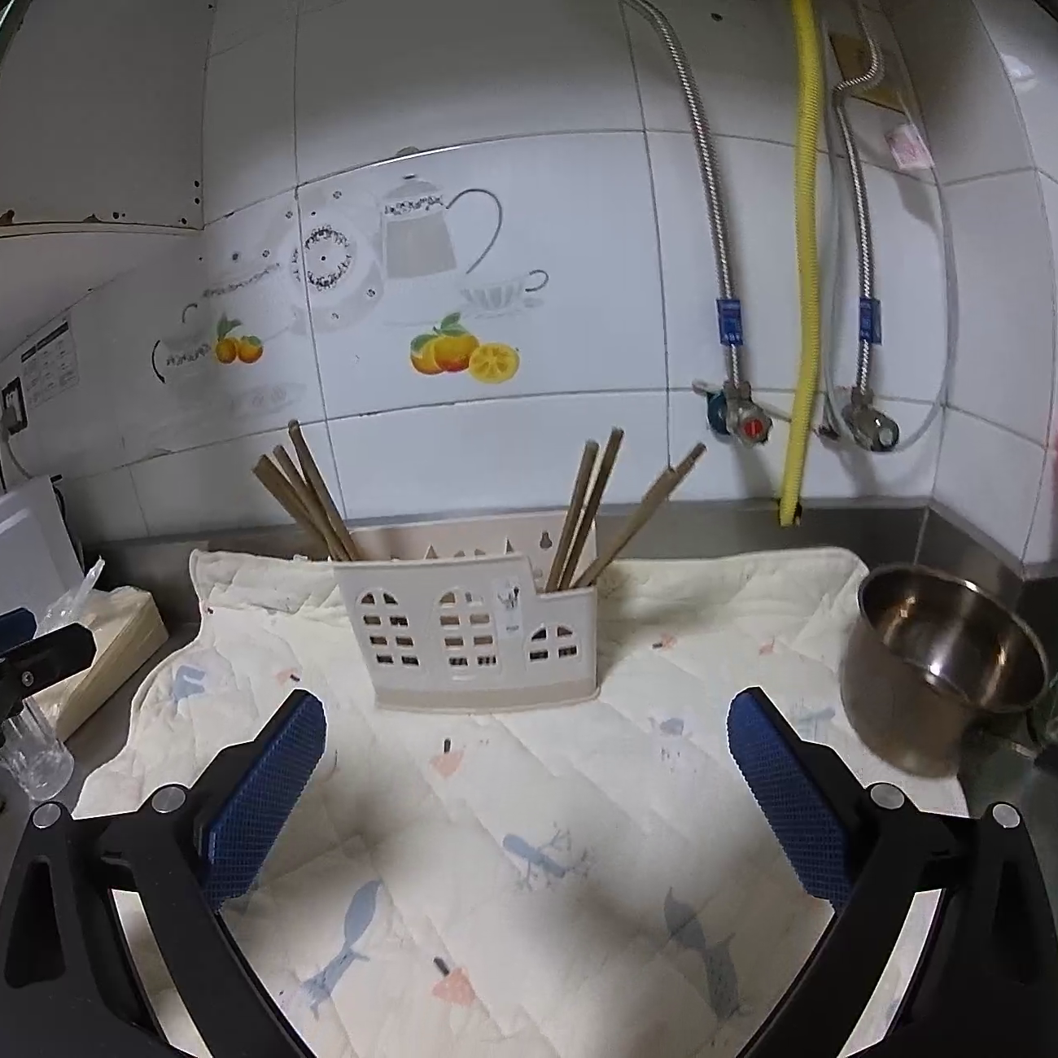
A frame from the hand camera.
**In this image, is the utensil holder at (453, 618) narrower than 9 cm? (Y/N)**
N

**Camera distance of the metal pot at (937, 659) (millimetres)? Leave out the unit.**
330

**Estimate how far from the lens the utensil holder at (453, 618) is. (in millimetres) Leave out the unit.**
357

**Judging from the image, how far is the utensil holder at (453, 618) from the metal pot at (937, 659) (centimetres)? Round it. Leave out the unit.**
43

